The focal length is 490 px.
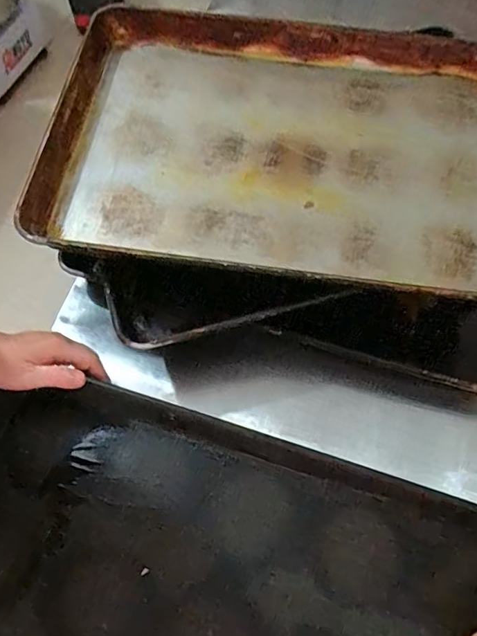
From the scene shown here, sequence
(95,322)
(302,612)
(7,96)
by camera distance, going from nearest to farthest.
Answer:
(302,612) → (95,322) → (7,96)

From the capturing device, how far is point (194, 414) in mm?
507

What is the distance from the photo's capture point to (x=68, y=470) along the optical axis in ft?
1.682

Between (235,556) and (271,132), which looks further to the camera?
(271,132)

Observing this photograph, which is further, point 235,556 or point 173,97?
point 173,97

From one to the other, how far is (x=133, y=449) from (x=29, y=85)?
207.7 centimetres

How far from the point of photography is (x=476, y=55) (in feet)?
2.285

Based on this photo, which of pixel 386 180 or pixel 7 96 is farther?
pixel 7 96

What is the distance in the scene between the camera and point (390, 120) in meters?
0.699

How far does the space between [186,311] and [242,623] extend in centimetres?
34.2

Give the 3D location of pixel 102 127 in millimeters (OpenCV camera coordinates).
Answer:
(-185, -255, 691)

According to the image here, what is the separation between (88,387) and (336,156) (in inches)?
16.88

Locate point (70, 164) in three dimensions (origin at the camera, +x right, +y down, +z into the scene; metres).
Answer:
(-0.221, -0.199, 0.666)

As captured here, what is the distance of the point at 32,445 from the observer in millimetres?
520

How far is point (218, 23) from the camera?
76.3cm

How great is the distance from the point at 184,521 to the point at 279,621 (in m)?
0.132

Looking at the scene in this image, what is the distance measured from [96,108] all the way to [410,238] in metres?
0.457

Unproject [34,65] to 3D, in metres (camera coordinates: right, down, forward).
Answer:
(-0.867, -1.060, 2.182)

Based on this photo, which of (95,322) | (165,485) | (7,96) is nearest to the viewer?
(165,485)

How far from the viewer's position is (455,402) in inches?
24.17

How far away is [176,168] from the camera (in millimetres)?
655

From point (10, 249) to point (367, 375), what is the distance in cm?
171.7

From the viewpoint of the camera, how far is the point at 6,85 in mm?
2029
